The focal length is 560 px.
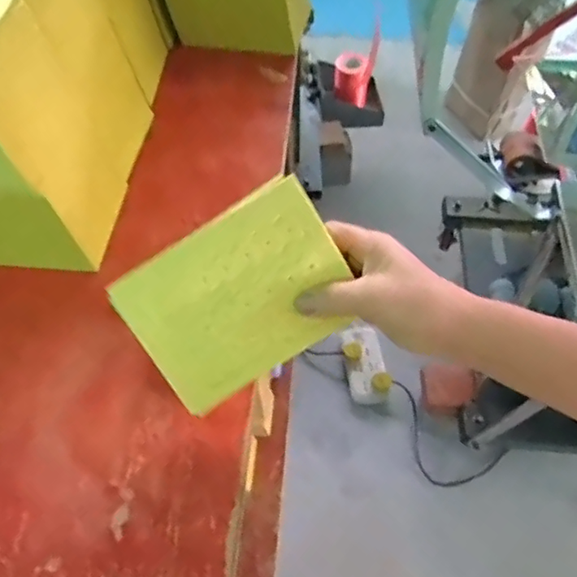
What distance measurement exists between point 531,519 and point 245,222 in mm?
1131

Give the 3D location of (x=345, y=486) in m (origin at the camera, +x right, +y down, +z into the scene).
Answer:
(0.134, 0.463, 1.314)

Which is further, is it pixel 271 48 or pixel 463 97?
pixel 463 97

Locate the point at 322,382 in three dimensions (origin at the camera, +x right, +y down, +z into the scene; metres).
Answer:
(0.083, 0.231, 1.381)

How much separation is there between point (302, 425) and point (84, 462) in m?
0.95

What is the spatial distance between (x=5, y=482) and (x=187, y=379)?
0.18 meters

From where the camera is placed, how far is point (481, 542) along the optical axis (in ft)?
4.02

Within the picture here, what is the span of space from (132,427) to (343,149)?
51.98 inches

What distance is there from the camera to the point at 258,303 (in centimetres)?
41.3

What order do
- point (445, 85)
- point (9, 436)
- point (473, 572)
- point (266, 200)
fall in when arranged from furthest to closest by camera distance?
point (445, 85), point (473, 572), point (9, 436), point (266, 200)

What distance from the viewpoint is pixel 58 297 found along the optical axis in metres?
0.54

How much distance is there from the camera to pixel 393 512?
128.4 cm

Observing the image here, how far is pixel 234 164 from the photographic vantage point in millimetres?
635

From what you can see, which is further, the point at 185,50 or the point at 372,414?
the point at 372,414

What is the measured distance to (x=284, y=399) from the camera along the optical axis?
102.8cm

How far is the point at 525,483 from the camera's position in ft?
4.06

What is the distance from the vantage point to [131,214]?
1.950 ft

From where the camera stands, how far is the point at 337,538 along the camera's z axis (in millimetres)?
1263

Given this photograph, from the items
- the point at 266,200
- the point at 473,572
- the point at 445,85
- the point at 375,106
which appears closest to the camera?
the point at 266,200

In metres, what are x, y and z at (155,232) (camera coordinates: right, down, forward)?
(-0.138, -0.059, 0.583)

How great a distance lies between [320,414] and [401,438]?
0.649ft

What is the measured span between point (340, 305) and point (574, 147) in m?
0.86

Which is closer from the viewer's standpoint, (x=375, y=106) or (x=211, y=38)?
(x=211, y=38)
